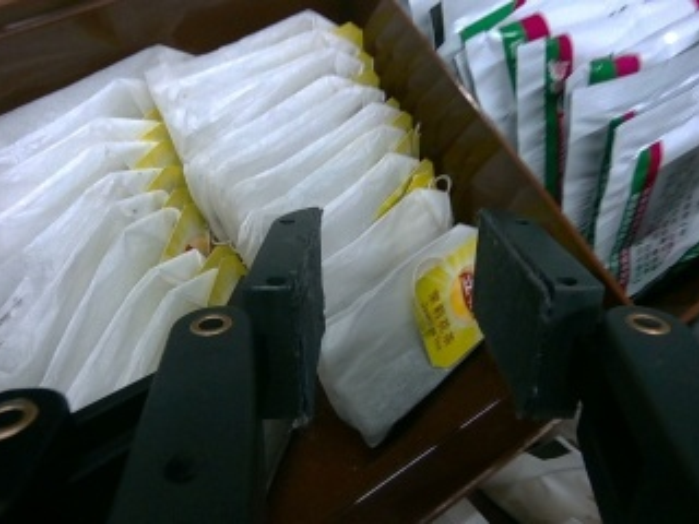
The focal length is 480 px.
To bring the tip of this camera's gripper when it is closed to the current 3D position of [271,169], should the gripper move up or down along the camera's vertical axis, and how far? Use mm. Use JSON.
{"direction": "up", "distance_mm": 24}

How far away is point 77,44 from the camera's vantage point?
110 millimetres

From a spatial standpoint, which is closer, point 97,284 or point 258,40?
point 97,284

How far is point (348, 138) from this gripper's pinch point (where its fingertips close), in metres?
0.037

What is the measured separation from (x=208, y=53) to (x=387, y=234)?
65 mm

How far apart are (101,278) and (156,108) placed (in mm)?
45

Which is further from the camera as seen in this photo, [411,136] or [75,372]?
[411,136]

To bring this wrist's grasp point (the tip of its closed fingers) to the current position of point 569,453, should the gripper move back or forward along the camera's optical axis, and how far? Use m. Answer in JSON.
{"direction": "back", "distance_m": 0.023}

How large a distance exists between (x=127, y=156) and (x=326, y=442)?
0.087 meters

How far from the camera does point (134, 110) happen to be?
0.119 meters

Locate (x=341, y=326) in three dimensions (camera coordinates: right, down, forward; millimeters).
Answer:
(-2, 15, 109)

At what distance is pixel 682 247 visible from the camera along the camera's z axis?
11.0 cm

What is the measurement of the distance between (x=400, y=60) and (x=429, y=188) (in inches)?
1.41

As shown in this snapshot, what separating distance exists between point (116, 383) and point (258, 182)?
5.3cm

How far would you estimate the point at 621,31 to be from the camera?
4.51 inches

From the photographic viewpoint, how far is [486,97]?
11.8 cm

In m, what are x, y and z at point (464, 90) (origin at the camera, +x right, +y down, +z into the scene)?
(0.028, -0.042, 0.114)

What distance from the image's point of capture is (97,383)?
0.326 feet

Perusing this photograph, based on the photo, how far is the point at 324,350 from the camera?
0.108m

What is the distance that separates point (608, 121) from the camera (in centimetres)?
10.5

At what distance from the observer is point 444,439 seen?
0.109m

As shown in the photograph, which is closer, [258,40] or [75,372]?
[75,372]

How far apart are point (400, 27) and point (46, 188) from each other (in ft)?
0.305

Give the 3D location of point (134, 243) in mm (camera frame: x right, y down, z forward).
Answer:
(-48, -4, 109)

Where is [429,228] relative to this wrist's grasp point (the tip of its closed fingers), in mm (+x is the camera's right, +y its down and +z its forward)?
(7, -11, 12)
